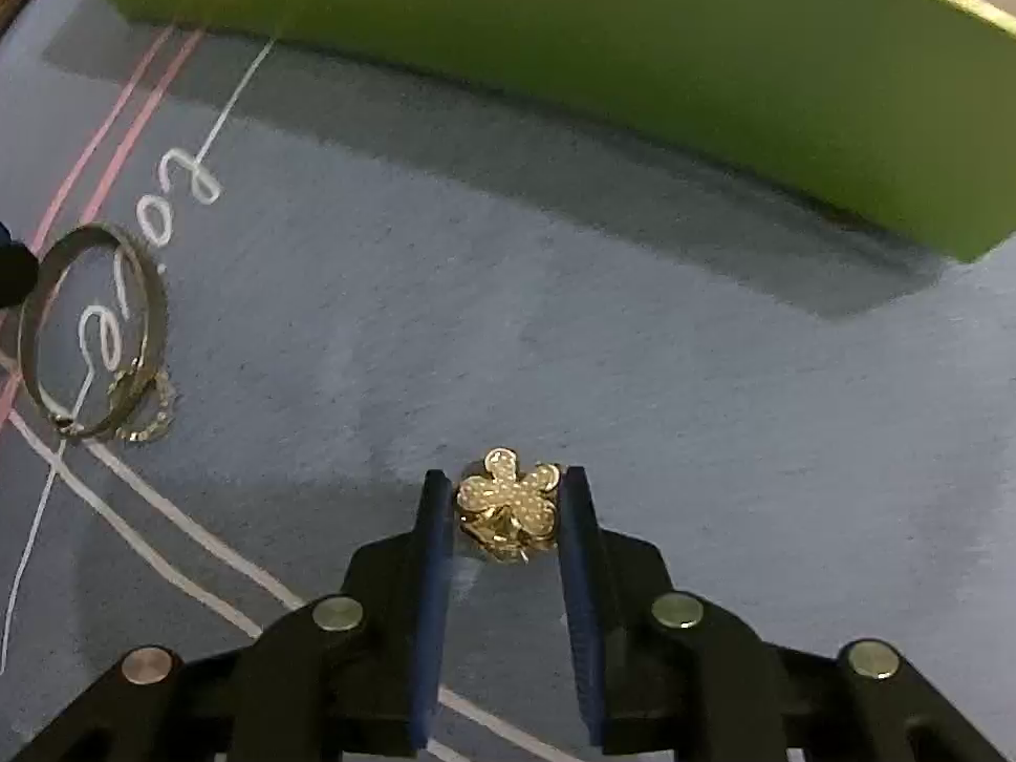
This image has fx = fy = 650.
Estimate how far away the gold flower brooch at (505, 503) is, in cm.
13.3
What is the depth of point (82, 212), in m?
0.164
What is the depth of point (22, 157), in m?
0.173
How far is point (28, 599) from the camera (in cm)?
13.9
